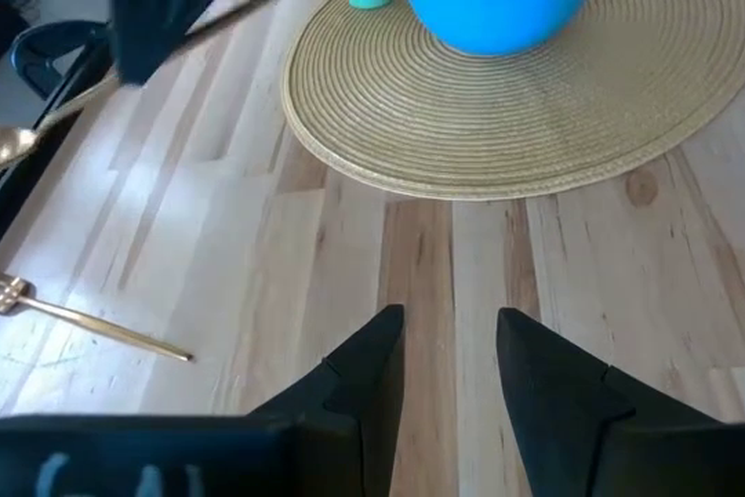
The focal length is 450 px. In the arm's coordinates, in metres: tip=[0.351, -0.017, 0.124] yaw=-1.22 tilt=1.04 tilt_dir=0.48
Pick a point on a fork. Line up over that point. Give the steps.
Fork: at (6, 289)
Going straight down, the gripper lands at: (496, 457)
Gap right in the picture: about -0.339 m
Gap up in the picture: about 0.126 m
Picture right, in the arm's axes = (cos(yaw), sin(yaw)) = (cos(-1.22), sin(-1.22)) = (0.344, -0.939)
Picture up, in the arm's axes = (-sin(yaw), cos(yaw)) = (0.939, 0.344)
Move = gap right * picture right + gap up * picture up = -0.339 * (0.344, -0.939) + 0.126 * (0.939, 0.344) = (0.002, 0.362) m
Goal = tip + move = (0.351, -0.017) + (0.002, 0.362) = (0.353, 0.345) m
Length of the move = sqrt(0.002^2 + 0.362^2) = 0.362 m
Lined up already (within 0.02 m)? 0.362 >= 0.02, so no
